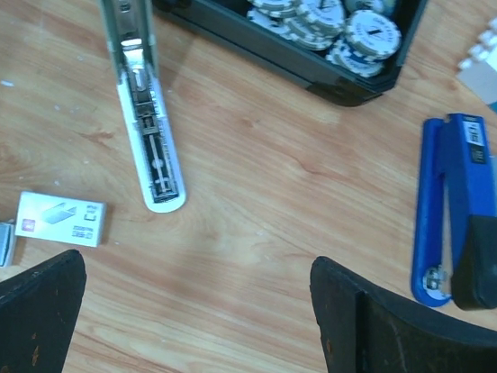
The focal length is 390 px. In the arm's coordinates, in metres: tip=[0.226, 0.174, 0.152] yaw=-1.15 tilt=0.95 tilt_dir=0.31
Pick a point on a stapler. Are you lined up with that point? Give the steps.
Stapler: at (478, 194)
Going straight down, the gripper lands at: (176, 250)
Error right in the image ~ 0.210 m
Error up in the image ~ 0.039 m
Image right, in the arm's axes = (cos(yaw), sin(yaw)) = (cos(-1.15), sin(-1.15)) = (0.408, -0.913)
Image up, in the arm's axes = (-sin(yaw), cos(yaw)) = (0.913, 0.408)
Move = error right * image right + error up * image up = 0.210 * (0.408, -0.913) + 0.039 * (0.913, 0.408) = (0.121, -0.176) m
Goal = tip + move = (0.226, 0.174) + (0.121, -0.176) = (0.347, -0.002) m
Length of the move = sqrt(0.121**2 + (-0.176)**2) = 0.214 m
Lined up (within 0.02 m)? 0.214 >= 0.02, so no
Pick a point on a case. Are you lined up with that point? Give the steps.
Case: at (213, 18)
Going straight down, the gripper lands at: (176, 250)
Error right in the image ~ 0.022 m
Error up in the image ~ 0.156 m
Image right, in the arm's axes = (cos(yaw), sin(yaw)) = (cos(-1.15), sin(-1.15)) = (0.408, -0.913)
Image up, in the arm's axes = (-sin(yaw), cos(yaw)) = (0.913, 0.408)
Move = error right * image right + error up * image up = 0.022 * (0.408, -0.913) + 0.156 * (0.913, 0.408) = (0.151, 0.044) m
Goal = tip + move = (0.226, 0.174) + (0.151, 0.044) = (0.377, 0.218) m
Length of the move = sqrt(0.151**2 + 0.044**2) = 0.157 m
Lined up (within 0.02 m)? 0.157 >= 0.02, so no
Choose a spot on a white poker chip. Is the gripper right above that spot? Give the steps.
White poker chip: at (373, 33)
Going straight down, the gripper lands at: (176, 250)
Error right in the image ~ 0.131 m
Error up in the image ~ 0.149 m
Image right, in the arm's axes = (cos(yaw), sin(yaw)) = (cos(-1.15), sin(-1.15)) = (0.408, -0.913)
Image up, in the arm's axes = (-sin(yaw), cos(yaw)) = (0.913, 0.408)
Move = error right * image right + error up * image up = 0.131 * (0.408, -0.913) + 0.149 * (0.913, 0.408) = (0.189, -0.059) m
Goal = tip + move = (0.226, 0.174) + (0.189, -0.059) = (0.415, 0.115) m
Length of the move = sqrt(0.189**2 + (-0.059)**2) = 0.198 m
Lined up (within 0.02 m)? 0.198 >= 0.02, so no
